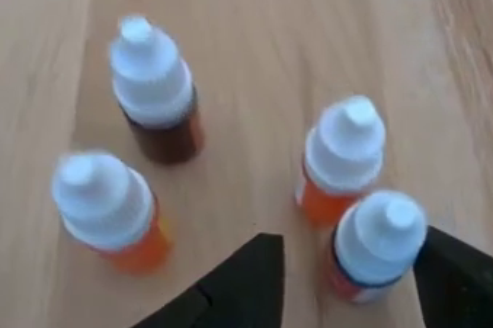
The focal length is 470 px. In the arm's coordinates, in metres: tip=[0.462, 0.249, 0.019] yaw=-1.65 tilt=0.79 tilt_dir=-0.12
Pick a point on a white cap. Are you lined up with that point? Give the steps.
White cap: pixel (384, 224)
Going straight down, the gripper lands at: (350, 243)
Error right in the image ≈ 0.002 m
Error up in the image ≈ -0.004 m
Image right, in the arm's axes = (cos(yaw), sin(yaw)) = (cos(-1.65), sin(-1.65)) = (-0.079, -0.997)
Image up, in the arm's axes = (-sin(yaw), cos(yaw)) = (0.997, -0.079)
Move = error right * image right + error up * image up = 0.002 * (-0.079, -0.997) + (-0.004) * (0.997, -0.079) = (-0.004, -0.002) m
New position = tip + move = (0.462, 0.249) + (-0.004, -0.002) = (0.458, 0.247) m
Length of the move = sqrt((-0.004)^2 + (-0.002)^2) = 0.004 m
Lined up (within 0.02 m)? 0.004 < 0.02, so yes
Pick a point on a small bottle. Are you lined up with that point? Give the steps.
Small bottle: pixel (151, 76)
Going straight down, the gripper lands at: (350, 243)
Error right in the image ≈ -0.043 m
Error up in the image ≈ 0.030 m
Image right, in the arm's axes = (cos(yaw), sin(yaw)) = (cos(-1.65), sin(-1.65)) = (-0.079, -0.997)
Image up, in the arm's axes = (-sin(yaw), cos(yaw)) = (0.997, -0.079)
Move = error right * image right + error up * image up = -0.043 * (-0.079, -0.997) + 0.030 * (0.997, -0.079) = (0.033, 0.041) m
New position = tip + move = (0.462, 0.249) + (0.033, 0.041) = (0.495, 0.290) m
Length of the move = sqrt(0.033^2 + 0.041^2) = 0.053 m
Lined up (within 0.02 m)? 0.053 >= 0.02, so no
